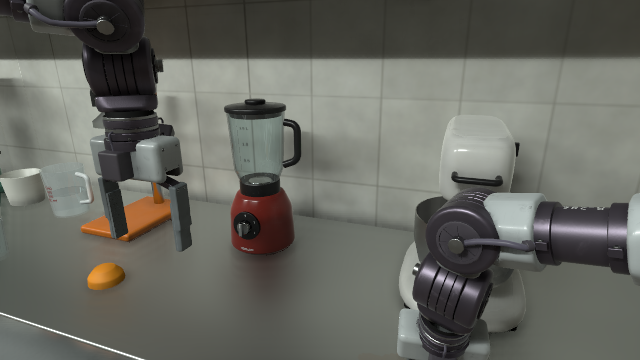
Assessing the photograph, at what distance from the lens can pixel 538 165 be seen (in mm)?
928

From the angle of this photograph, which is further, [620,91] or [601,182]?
[601,182]

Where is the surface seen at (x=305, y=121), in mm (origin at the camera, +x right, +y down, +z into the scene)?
(-42, -171, 1105)

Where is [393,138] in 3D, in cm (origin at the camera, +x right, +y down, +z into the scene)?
(20.1, -11.3, 103.1)

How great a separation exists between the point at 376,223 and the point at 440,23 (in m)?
0.564

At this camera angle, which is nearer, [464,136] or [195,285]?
[464,136]

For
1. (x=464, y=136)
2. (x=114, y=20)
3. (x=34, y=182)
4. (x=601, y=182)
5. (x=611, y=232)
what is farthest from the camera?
(x=34, y=182)

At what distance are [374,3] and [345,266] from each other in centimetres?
65.4

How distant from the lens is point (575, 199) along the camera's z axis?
36.31 inches

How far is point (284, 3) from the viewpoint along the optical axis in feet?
3.352

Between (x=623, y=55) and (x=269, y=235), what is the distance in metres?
0.881

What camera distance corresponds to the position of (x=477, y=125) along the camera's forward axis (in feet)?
2.430

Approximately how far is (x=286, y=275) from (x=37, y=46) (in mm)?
1291

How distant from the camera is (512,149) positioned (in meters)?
0.618

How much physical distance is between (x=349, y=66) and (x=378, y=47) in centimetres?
9.0

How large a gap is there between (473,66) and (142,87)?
759 millimetres

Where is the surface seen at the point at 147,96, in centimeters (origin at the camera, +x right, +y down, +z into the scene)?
(-21.3, -10.3, 46.8)

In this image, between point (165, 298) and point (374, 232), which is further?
point (374, 232)

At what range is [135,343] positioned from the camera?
0.669 meters

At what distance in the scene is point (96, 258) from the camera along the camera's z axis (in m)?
0.949

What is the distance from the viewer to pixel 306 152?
113.4 centimetres

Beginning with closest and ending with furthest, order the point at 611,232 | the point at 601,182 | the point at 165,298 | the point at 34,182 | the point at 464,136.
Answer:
the point at 611,232
the point at 464,136
the point at 165,298
the point at 601,182
the point at 34,182

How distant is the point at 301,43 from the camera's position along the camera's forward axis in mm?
1039
